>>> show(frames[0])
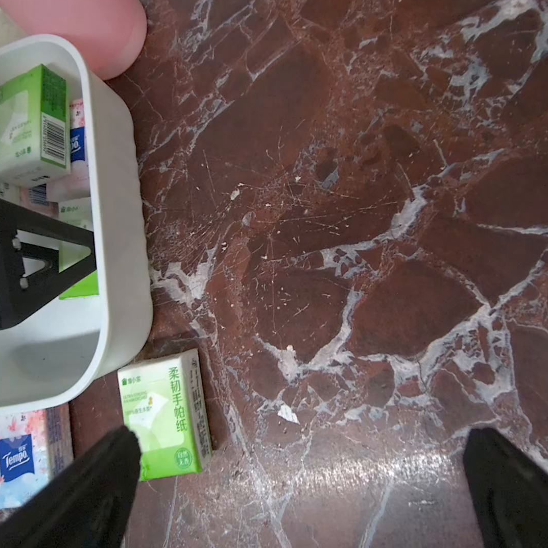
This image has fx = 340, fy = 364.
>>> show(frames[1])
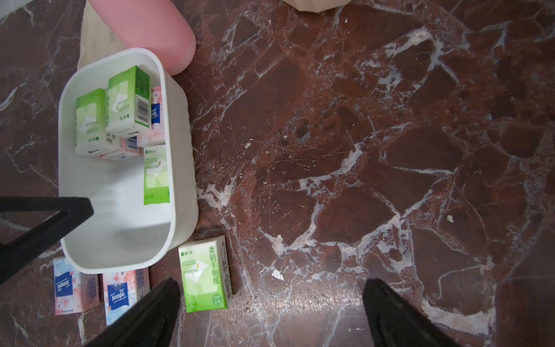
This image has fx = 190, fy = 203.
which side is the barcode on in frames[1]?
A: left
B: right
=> A
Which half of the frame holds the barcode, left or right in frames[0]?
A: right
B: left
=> B
